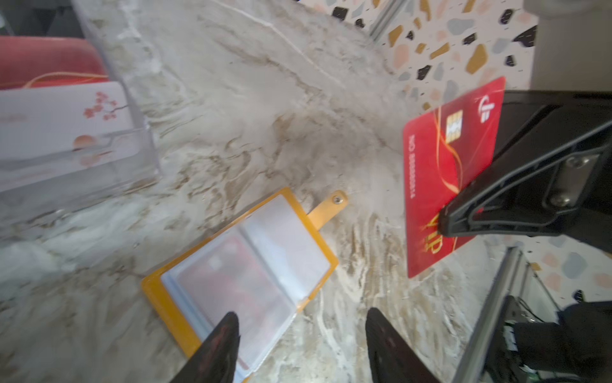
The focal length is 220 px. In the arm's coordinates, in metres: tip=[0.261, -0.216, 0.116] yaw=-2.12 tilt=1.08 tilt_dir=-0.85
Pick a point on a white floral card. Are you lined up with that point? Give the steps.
White floral card: at (66, 126)
Spot straight below the gripper: (234, 333)
Offset right in the image ≈ -0.138 m
Offset up in the image ≈ 0.111 m
Image right, in the arm's axes = (cos(yaw), sin(yaw)) = (cos(-2.12), sin(-2.12)) = (-0.522, -0.853)
Image up, in the arm's axes = (-sin(yaw), cos(yaw)) = (0.853, -0.522)
Move = offset right × image right + offset up × image up = -0.138 × (-0.522, -0.853) + 0.111 × (0.853, -0.522) = (0.167, 0.060) m
Goal = tip + move = (0.261, -0.216) + (0.167, 0.060) = (0.428, -0.156) m
Distance to move = √(0.167² + 0.060²) = 0.177 m
Lined up (within 0.02 m)? 0.177 ≥ 0.02, so no
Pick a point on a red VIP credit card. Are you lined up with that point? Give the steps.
Red VIP credit card: at (443, 172)
Spot straight below the gripper: (234, 333)
Offset right in the image ≈ 0.044 m
Offset up in the image ≈ 0.056 m
Image right, in the arm's axes = (cos(yaw), sin(yaw)) = (cos(-2.12), sin(-2.12)) = (-0.522, -0.853)
Image up, in the arm's axes = (-sin(yaw), cos(yaw)) = (0.853, -0.522)
Move = offset right × image right + offset up × image up = 0.044 × (-0.522, -0.853) + 0.056 × (0.853, -0.522) = (0.025, -0.067) m
Goal = tip + move = (0.261, -0.216) + (0.025, -0.067) = (0.286, -0.283) m
Distance to move = √(0.025² + (-0.067)²) = 0.072 m
Lined up (within 0.02 m)? 0.072 ≥ 0.02, so no
